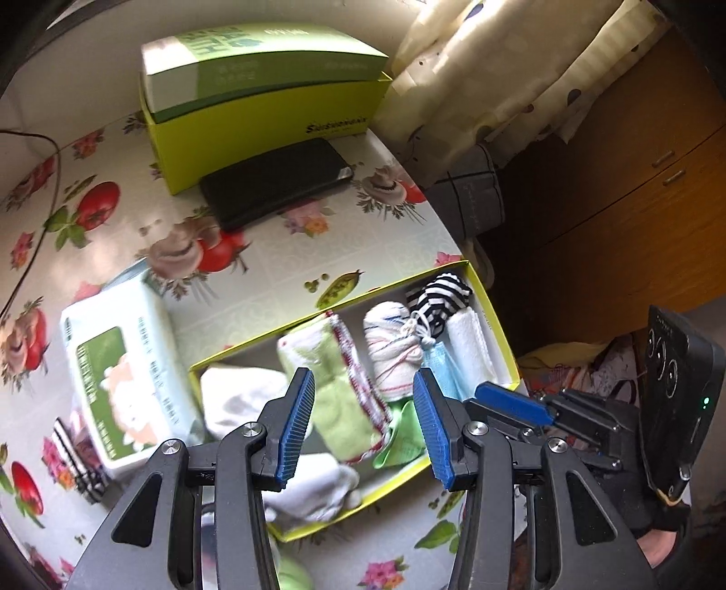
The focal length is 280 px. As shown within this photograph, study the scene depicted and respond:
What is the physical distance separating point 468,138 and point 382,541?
0.541 m

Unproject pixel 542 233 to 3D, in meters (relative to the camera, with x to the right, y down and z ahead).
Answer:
(0.602, -0.237, 0.761)

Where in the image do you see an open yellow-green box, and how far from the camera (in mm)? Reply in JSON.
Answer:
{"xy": [494, 327], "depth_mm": 281}

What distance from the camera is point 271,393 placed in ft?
0.608

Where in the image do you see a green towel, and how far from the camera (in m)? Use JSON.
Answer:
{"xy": [336, 395], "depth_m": 0.199}

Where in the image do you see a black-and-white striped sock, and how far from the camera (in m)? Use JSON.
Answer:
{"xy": [438, 297], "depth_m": 0.254}

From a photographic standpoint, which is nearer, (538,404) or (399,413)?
(538,404)

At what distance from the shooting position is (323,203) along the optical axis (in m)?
0.285

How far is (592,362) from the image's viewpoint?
2.733 ft

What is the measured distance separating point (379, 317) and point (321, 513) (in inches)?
6.33

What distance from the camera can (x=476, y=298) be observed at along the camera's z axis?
0.954ft

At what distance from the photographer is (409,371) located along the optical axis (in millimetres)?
212

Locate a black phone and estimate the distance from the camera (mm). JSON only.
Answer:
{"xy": [277, 181], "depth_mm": 263}

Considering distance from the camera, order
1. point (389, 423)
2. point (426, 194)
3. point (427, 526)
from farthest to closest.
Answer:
1. point (426, 194)
2. point (427, 526)
3. point (389, 423)

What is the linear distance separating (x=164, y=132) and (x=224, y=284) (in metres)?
0.150

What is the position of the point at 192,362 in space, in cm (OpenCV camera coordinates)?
(-13.9, 4.8, 19.6)

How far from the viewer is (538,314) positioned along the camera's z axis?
90.5cm

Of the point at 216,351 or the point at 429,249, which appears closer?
the point at 216,351

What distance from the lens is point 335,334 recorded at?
204 millimetres

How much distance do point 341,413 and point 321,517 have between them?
0.084m

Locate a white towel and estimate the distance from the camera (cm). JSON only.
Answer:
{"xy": [469, 344], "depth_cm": 25.6}

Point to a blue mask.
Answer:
(438, 368)

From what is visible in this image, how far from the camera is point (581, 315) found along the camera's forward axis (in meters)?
0.756
